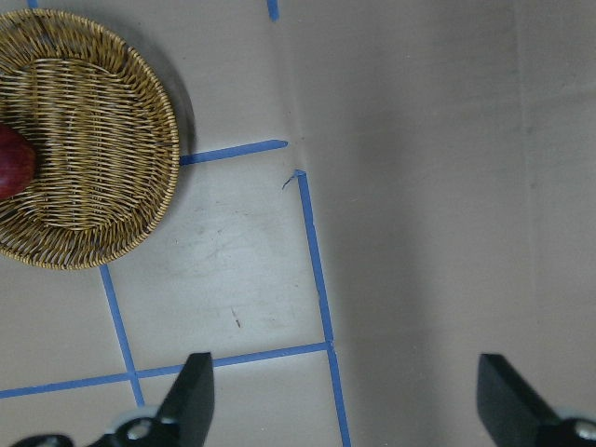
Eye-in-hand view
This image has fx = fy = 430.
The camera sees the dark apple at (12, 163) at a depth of 0.404 m.
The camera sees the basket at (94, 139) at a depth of 0.446 m.
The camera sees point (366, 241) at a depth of 0.474 m.
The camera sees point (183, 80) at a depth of 0.442 m.
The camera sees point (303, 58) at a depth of 0.438 m.
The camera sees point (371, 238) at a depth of 0.474 m.
